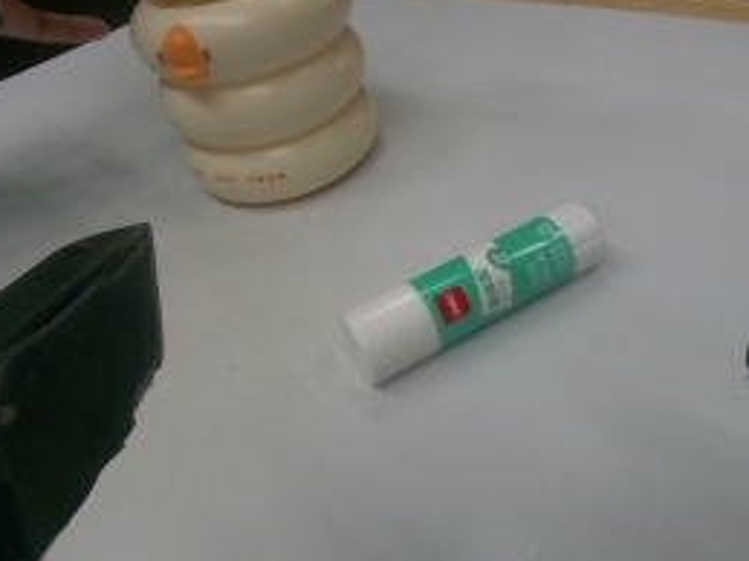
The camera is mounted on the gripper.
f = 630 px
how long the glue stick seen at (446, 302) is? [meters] roughly 0.097 meters
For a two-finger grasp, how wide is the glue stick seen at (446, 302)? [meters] roughly 0.022 meters
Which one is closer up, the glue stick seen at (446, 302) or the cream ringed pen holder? the glue stick
